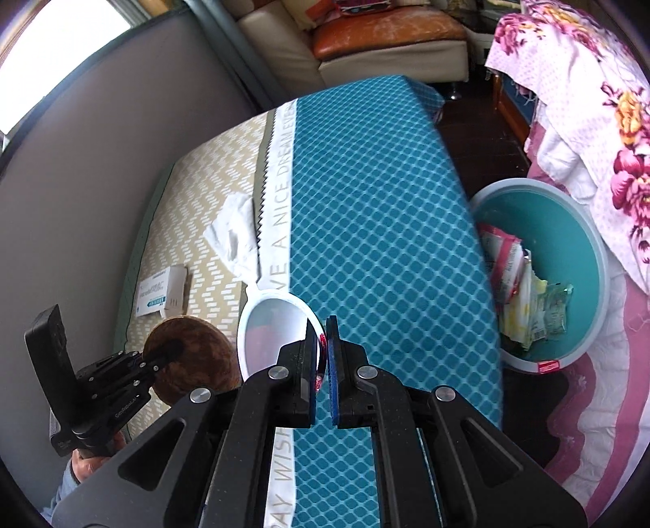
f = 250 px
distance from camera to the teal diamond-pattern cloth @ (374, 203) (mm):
241
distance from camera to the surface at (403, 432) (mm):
50
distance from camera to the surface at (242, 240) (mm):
286
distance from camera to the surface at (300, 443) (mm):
177
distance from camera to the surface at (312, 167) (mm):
294
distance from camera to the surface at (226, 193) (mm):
347
